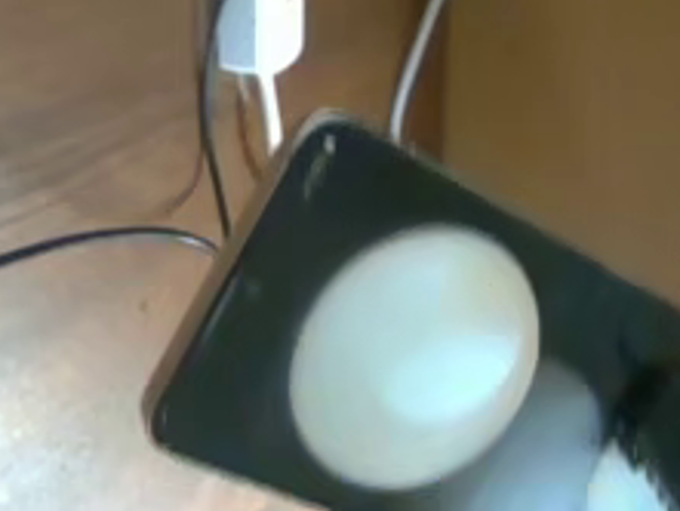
From the camera, how far is the point at <250, 35> (cm)? Leave out the unit.
51.1

How far off is the point at <660, 32> from the point at <250, 35> (cm)? Leave out the unit.
43.1

what is distance of the point at <660, 32> to the camera
I need it in cm. Leave out the unit.
81.2

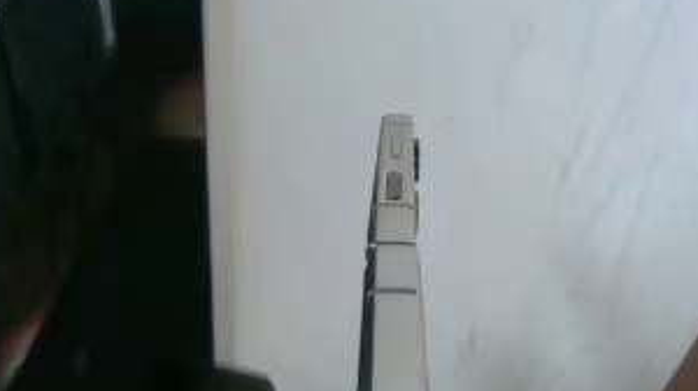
From the camera, how far is the point at <573, 157> (cm)? Leave out the unit.
48.2

How far off is the point at <26, 133> from the point at <573, 157> (cm)? Leave out the unit.
38.4

what is distance of the point at <136, 101> to the camera
I need it in cm. Leave out the unit.
52.0

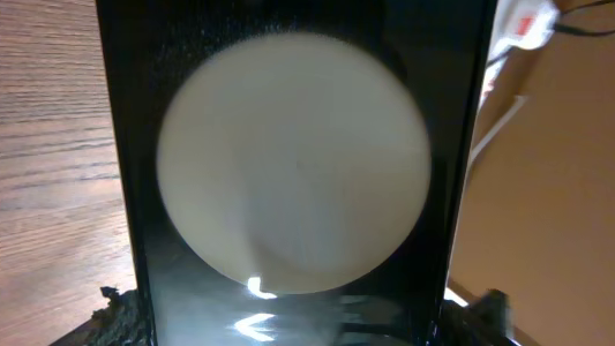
From the camera, how far is the point at <519, 170> (cm)? Leave out the unit.
80.2

How far off is the point at <591, 328> from the point at <556, 301> (cm)? Leave out the unit.
7.1

what is distance of the point at <556, 301> to the camera
I need it in cm. Leave out the unit.
77.6

